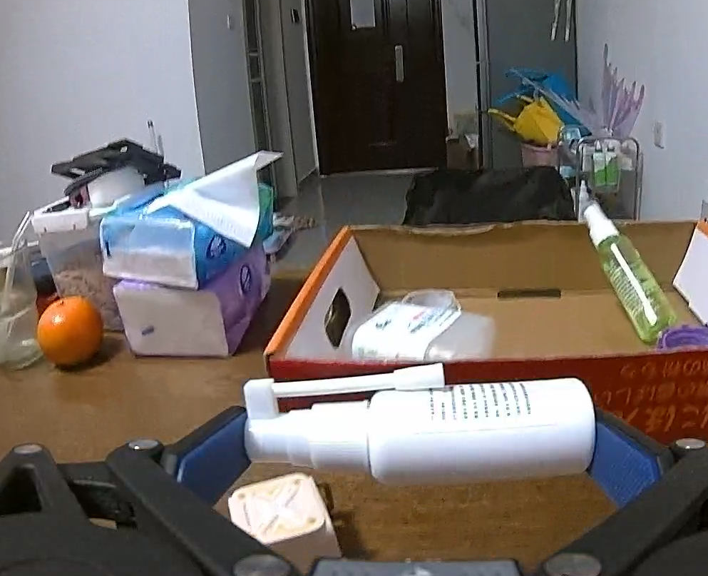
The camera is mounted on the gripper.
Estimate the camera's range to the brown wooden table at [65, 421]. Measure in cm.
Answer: 35.5 cm.
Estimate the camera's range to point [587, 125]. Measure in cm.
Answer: 199.7 cm.
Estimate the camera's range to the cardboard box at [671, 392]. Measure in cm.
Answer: 23.8 cm.
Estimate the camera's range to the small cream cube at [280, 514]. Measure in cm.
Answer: 22.0 cm.
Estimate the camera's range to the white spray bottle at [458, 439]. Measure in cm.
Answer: 12.1 cm.
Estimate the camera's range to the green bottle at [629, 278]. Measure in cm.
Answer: 37.0 cm.
